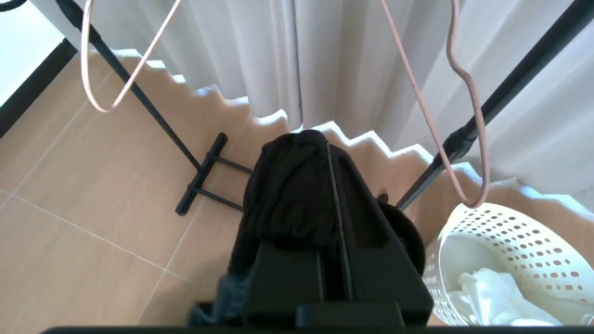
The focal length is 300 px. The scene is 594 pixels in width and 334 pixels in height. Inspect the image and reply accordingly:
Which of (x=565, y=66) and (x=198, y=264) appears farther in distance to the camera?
(x=198, y=264)

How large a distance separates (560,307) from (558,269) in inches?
4.13

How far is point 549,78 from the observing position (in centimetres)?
73.7

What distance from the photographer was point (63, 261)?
1.214 m

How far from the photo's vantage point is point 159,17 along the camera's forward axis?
44.18 inches

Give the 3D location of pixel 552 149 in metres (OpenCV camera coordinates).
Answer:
(0.799, -0.053, 0.926)

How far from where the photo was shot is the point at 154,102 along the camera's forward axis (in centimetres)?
151.6

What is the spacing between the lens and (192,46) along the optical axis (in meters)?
1.266

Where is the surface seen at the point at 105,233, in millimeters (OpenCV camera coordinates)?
(-791, 278, 1254)

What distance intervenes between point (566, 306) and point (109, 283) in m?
1.528

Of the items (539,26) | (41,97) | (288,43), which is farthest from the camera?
(41,97)

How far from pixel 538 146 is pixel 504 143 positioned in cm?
10.4

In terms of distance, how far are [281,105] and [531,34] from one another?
35.76 inches

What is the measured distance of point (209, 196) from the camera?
4.183ft

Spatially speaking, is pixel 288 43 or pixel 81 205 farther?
pixel 81 205

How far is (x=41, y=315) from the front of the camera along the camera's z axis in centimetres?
113.3

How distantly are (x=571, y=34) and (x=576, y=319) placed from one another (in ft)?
3.038

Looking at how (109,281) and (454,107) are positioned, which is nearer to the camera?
(454,107)

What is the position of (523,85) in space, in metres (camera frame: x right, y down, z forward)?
(0.234, -0.083, 0.305)

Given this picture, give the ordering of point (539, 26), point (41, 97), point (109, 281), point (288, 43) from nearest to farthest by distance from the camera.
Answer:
point (539, 26), point (288, 43), point (109, 281), point (41, 97)

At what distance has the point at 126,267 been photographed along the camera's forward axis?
1193 mm

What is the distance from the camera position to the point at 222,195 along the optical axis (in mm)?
1298

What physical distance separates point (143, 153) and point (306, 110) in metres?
0.789
